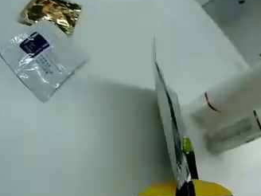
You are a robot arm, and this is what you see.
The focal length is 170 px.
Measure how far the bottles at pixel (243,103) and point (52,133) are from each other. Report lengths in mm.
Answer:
About 224 mm.
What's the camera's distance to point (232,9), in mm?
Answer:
About 2396 mm.
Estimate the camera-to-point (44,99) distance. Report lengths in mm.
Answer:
About 115 mm.
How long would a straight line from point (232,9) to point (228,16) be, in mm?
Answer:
About 170 mm.
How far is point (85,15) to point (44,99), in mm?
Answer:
About 120 mm.
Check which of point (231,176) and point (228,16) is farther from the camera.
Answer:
Point (228,16).
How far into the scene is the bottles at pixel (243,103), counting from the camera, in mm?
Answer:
About 190 mm.
